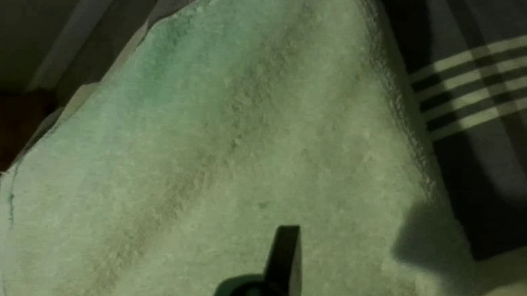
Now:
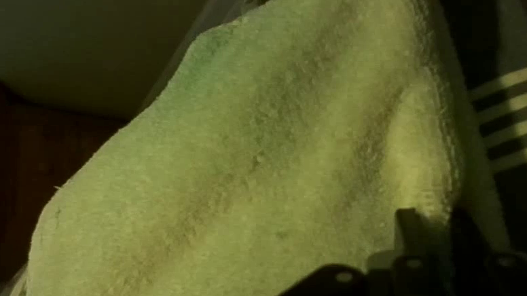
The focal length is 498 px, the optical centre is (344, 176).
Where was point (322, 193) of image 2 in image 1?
[296, 167]
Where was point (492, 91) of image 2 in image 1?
[427, 75]
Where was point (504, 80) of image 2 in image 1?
[437, 66]
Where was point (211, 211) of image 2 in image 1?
[197, 188]
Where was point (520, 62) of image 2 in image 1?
[448, 51]
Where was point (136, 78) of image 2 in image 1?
[27, 47]
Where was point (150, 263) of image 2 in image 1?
[141, 237]
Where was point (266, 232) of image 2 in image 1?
[250, 203]
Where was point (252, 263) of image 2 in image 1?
[240, 229]
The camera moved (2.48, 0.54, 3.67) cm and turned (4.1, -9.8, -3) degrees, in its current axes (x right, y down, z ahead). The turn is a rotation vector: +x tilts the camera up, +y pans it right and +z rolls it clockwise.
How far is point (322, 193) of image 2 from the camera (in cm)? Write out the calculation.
In image 1: (296, 167)
Lens distortion: small
Corrected for the turn = (296, 167) rotated by (-4.1, 9.8, 3) degrees = (381, 202)
Parallax in x = 381 - 322 = 59 px
Pixels from centre = 381 - 344 = 37 px
Depth = (focal length · move right - pixels from centre · move ahead) / parallax = (498 · 2.48 - 37 · 3.67) / 59 = (1235.04 - 135.79) / 59 = 1099.25 / 59 = 18.6 cm
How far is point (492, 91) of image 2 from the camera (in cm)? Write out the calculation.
In image 1: (427, 75)
Lens distortion: small
Corrected for the turn = (427, 75) rotated by (-4.1, 9.8, 3) degrees = (521, 115)
Parallax in x = 521 - 492 = 29 px
Pixels from centre = 521 - 344 = 177 px
Depth = (focal length · move right - pixels from centre · move ahead) / parallax = (498 · 2.48 - 177 · 3.67) / 29 = (1235.04 - 649.59) / 29 = 585.45 / 29 = 20.2 cm
